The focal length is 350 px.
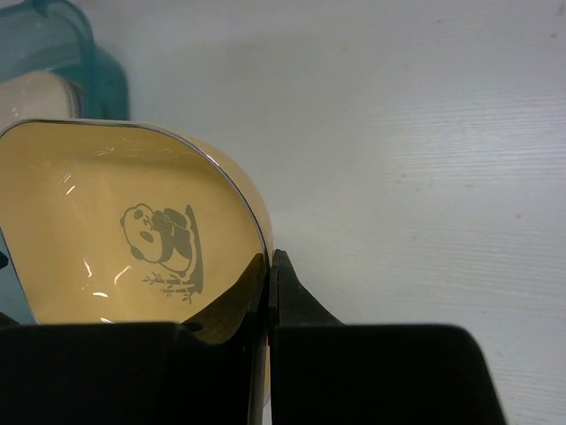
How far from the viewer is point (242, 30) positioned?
384 millimetres

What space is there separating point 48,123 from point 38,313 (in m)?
0.100

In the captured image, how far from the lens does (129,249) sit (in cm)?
18.6

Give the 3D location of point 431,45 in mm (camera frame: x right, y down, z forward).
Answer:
(136, -157, 321)

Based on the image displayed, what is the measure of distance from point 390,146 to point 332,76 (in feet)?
0.305

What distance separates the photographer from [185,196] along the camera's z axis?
166mm

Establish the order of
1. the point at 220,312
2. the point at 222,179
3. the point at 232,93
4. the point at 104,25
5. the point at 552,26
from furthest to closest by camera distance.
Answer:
the point at 104,25, the point at 232,93, the point at 552,26, the point at 222,179, the point at 220,312

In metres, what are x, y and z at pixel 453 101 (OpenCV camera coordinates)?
(0.153, -0.103, 0.314)

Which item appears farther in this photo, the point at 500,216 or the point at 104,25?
the point at 104,25

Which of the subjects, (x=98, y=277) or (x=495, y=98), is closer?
(x=98, y=277)

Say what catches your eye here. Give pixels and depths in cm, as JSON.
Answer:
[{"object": "cream plate", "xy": [40, 98], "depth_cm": 39.9}]

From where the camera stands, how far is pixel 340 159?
34.7 centimetres

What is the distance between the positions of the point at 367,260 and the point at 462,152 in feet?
0.429

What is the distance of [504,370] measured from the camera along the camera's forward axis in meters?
0.300

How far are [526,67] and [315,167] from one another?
0.201 metres

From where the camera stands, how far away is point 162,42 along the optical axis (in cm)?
41.9

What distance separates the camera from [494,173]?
30.3 cm

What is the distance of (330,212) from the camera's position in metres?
0.350
